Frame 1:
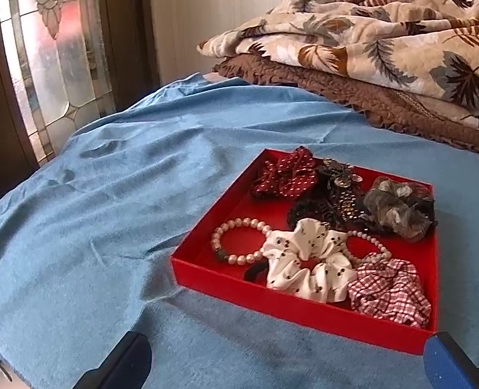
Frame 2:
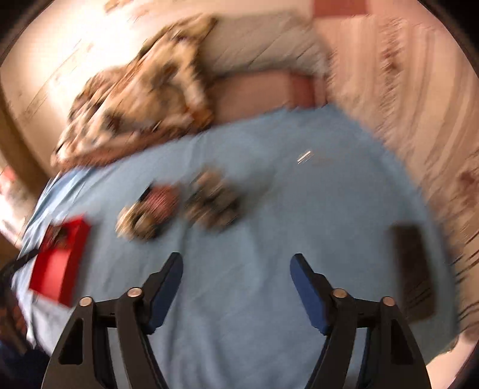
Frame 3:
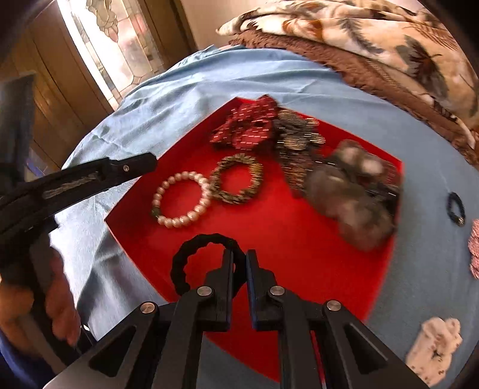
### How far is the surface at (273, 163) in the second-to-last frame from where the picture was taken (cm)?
Approximately 36.1 cm

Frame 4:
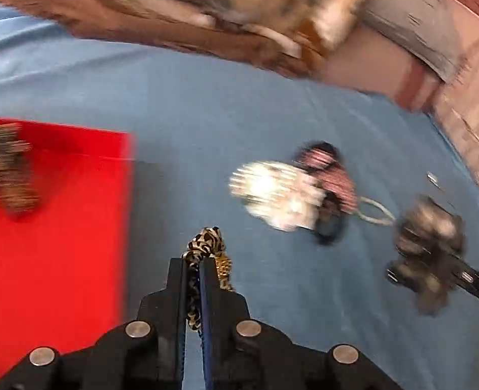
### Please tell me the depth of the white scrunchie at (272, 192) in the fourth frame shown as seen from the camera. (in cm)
Approximately 31.3 cm

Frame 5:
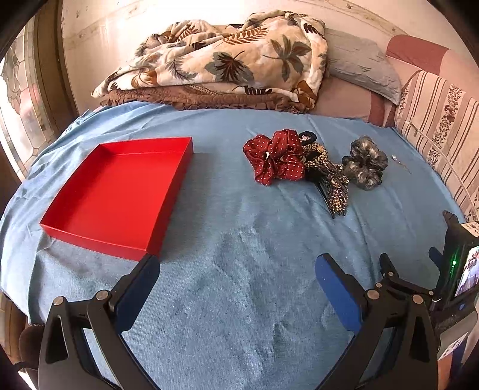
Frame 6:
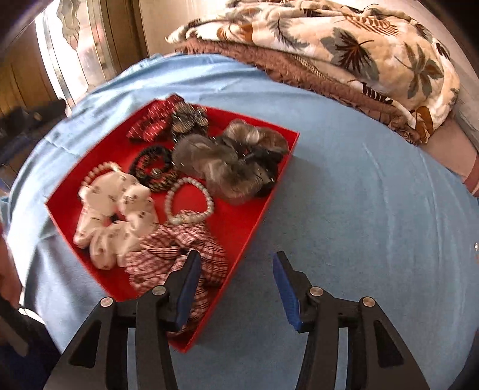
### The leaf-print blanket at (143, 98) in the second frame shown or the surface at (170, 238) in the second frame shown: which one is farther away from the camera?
The leaf-print blanket at (143, 98) in the second frame shown

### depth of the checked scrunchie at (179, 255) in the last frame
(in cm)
Approximately 11.9 cm

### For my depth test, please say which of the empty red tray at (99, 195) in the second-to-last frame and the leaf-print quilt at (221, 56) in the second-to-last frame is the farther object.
The leaf-print quilt

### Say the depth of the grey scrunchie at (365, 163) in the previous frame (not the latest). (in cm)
Approximately 29.0 cm

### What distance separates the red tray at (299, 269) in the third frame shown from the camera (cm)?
Approximately 14.0 cm

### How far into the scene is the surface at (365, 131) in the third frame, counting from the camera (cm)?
Approximately 21.0 cm

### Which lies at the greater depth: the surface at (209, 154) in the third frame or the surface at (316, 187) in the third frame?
The surface at (209, 154) in the third frame

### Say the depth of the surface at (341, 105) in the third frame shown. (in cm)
Approximately 24.4 cm

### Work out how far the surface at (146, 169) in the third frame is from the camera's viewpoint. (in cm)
Approximately 14.3 cm

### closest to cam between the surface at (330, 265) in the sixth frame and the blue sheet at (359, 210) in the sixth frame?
The surface at (330, 265) in the sixth frame

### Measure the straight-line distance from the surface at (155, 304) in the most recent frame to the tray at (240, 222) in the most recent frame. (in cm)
Approximately 11.3 cm

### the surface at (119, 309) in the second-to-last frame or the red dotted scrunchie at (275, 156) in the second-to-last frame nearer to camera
The surface at (119, 309) in the second-to-last frame

